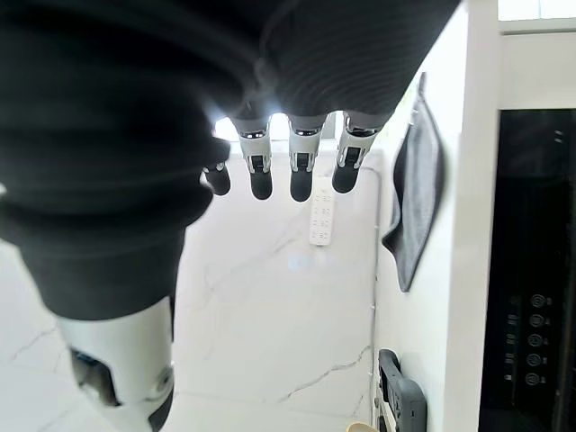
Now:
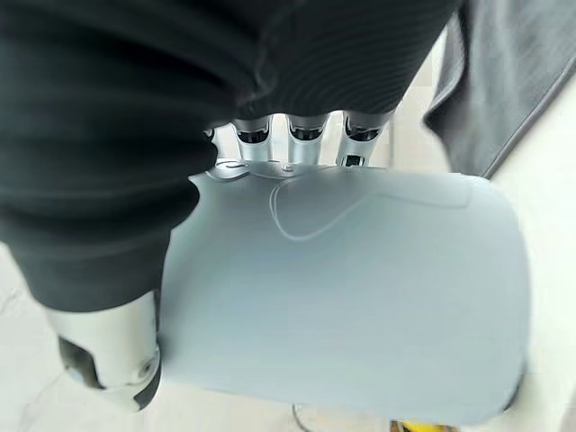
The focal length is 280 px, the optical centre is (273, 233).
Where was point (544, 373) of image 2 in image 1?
[435, 417]
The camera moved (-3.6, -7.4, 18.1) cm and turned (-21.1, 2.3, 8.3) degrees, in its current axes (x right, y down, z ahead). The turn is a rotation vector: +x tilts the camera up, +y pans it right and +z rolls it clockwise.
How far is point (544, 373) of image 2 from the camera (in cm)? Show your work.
In image 1: (435, 417)
Lens distortion: small
Without the rotation = (435, 417) rotated by (21.1, -2.3, -8.3) degrees = (414, 272)
Disparity in x = 414 - 544 = -130 px
Pixels from centre = 414 - 273 = 141 px
Depth = (focal length * move right - pixels from centre * move ahead) / disparity = (280 * (-3.6) - 141 * 18.1) / (-130) = (-1008 - 2552.1) / (-130) = -3560.1 / (-130) = 27.4 cm
